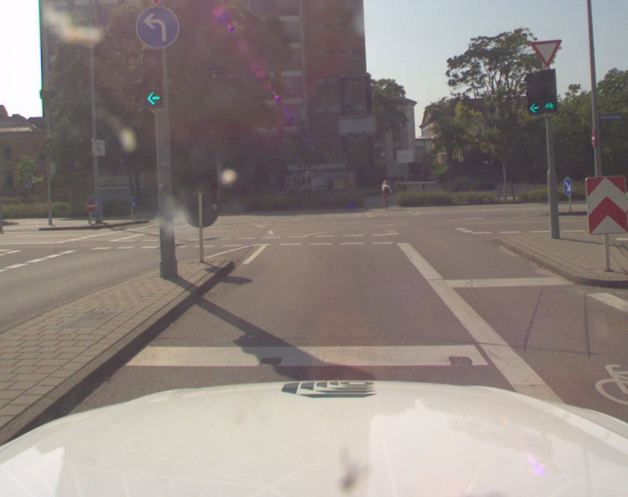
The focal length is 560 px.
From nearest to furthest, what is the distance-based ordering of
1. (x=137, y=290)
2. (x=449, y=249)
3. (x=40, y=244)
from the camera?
(x=137, y=290)
(x=449, y=249)
(x=40, y=244)

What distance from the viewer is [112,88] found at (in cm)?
4414

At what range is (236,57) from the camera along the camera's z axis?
147 ft

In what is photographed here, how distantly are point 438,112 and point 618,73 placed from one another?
113 ft

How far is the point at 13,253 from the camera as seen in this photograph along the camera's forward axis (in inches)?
557

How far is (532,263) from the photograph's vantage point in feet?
29.6

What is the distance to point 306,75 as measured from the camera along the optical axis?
71.5m

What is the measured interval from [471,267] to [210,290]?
401 cm

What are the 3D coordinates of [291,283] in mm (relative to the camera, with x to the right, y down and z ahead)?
(-320, 457, 8023)

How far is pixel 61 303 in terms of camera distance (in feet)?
21.6

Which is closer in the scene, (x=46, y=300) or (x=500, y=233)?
(x=46, y=300)

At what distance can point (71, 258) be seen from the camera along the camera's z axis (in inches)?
484

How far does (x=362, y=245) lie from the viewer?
11836mm

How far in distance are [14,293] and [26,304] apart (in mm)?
1073

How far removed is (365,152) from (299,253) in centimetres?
4990

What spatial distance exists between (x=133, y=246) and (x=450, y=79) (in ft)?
174

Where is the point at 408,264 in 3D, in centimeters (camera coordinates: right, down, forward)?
(154, 23, 937)

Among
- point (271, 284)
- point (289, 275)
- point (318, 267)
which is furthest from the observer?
point (318, 267)

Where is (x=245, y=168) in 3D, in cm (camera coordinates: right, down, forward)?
(-659, -763, 5352)

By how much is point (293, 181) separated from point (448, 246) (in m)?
34.8

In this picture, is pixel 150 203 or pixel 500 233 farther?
pixel 150 203

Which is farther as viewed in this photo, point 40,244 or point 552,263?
point 40,244

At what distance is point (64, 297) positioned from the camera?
24.9 feet
